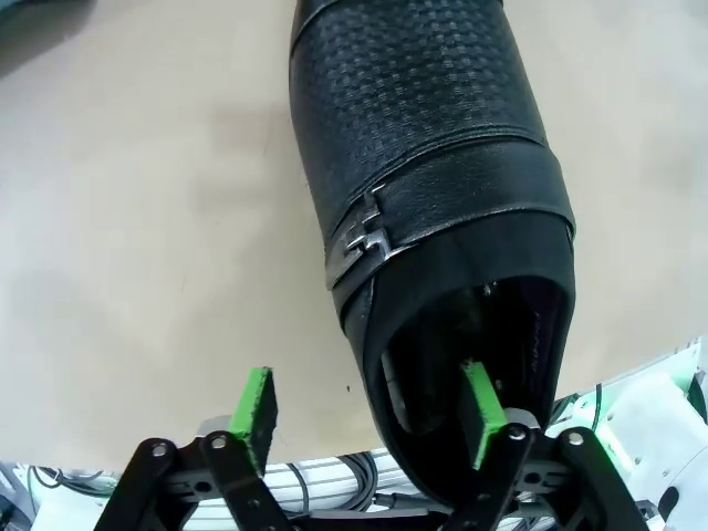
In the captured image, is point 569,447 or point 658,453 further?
point 658,453

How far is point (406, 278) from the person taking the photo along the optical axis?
10.5 cm

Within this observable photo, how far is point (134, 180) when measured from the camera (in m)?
0.174

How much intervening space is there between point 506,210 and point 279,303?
13.1cm

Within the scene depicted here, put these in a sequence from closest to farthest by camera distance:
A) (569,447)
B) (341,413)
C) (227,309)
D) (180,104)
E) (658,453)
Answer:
(569,447)
(180,104)
(227,309)
(341,413)
(658,453)

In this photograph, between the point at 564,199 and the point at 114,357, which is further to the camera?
the point at 114,357

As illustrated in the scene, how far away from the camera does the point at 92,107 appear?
0.159 meters

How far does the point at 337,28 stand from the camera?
0.128m

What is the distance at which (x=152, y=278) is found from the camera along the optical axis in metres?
0.190

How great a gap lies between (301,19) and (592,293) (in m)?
0.213

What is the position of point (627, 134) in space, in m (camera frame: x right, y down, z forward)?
(0.156, -0.076, 0.181)

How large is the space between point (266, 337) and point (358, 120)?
0.126 metres

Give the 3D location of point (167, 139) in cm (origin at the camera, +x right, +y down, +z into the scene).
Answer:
(-8.8, -6.1, 16.9)

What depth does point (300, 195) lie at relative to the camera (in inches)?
7.18

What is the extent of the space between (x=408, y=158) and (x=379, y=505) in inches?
17.43

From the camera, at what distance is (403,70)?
0.117m

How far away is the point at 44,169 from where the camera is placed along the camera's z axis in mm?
166

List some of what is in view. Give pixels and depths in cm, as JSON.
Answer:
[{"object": "shoe", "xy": [420, 145], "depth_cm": 11.0}, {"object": "worktop", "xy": [134, 221], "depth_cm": 18.0}]
